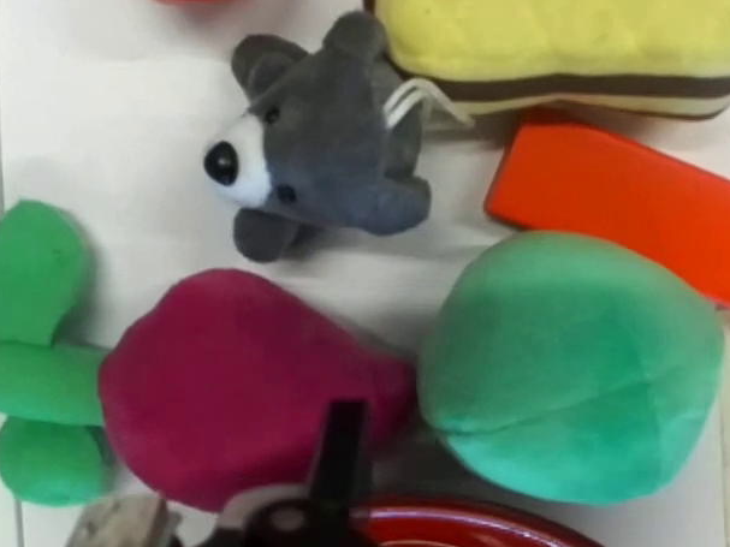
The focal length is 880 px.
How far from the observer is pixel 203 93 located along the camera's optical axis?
0.232 metres

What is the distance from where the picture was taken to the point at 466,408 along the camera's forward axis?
0.592 feet

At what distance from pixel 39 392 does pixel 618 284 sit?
0.143 m

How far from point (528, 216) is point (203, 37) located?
0.092m

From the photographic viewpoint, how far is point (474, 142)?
22.7 cm

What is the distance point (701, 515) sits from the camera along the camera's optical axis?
9.40 inches

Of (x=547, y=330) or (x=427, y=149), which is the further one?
(x=427, y=149)

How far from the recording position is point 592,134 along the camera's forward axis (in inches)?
8.30

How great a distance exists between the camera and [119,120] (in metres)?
0.235

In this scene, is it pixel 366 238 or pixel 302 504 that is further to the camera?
pixel 366 238

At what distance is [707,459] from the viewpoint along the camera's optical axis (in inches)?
9.30

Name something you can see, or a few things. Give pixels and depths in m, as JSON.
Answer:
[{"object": "white-snouted grey plush animal", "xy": [336, 148], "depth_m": 0.178}, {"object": "green plush toy", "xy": [569, 373], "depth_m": 0.171}, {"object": "white worktop", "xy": [105, 108], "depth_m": 0.235}, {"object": "orange-red block", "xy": [683, 223], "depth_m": 0.212}]

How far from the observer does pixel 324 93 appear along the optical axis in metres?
0.179

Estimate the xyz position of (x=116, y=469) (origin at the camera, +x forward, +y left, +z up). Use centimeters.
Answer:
(24.2, 6.6, -5.3)

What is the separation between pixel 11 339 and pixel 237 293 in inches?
2.46

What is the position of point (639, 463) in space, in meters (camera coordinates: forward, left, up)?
(0.173, -0.056, -0.039)

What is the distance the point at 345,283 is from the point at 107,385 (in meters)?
0.064

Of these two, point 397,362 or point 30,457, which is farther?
point 30,457
